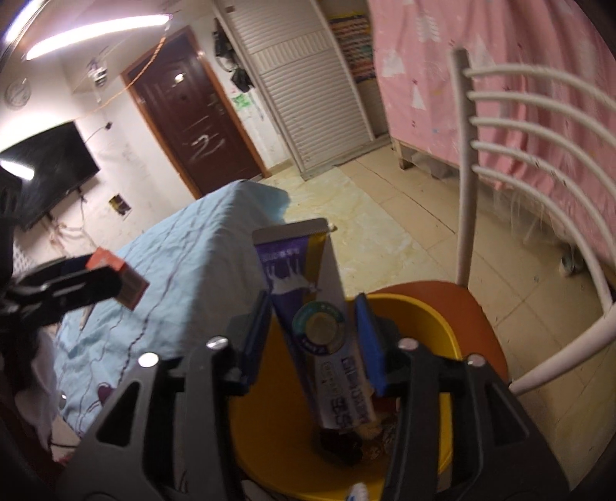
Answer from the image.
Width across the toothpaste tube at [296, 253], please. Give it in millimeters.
31 mm

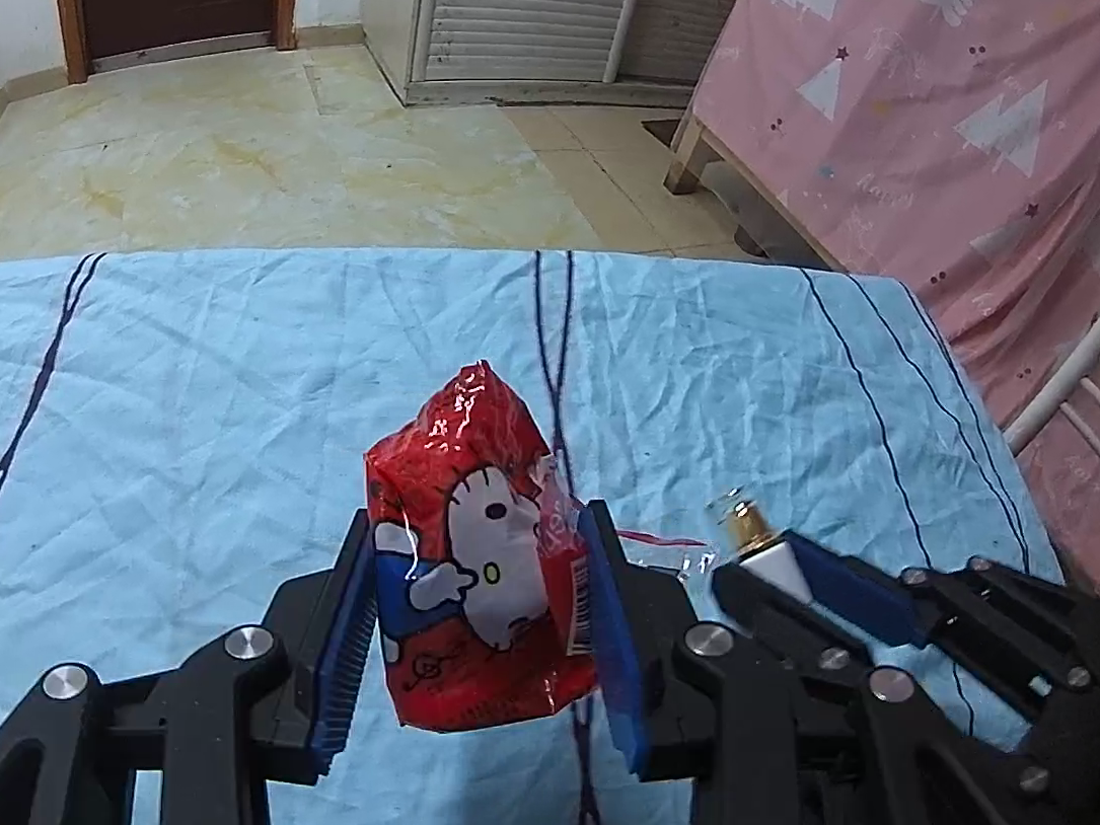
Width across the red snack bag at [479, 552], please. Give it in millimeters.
36 mm

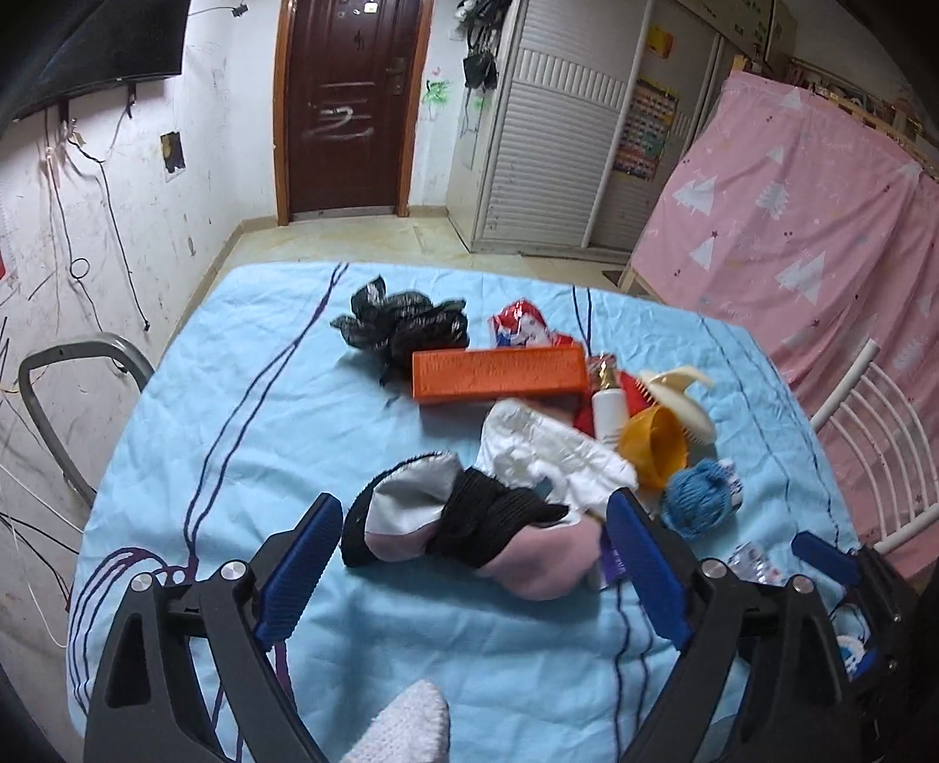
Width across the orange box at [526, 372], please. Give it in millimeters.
25 mm

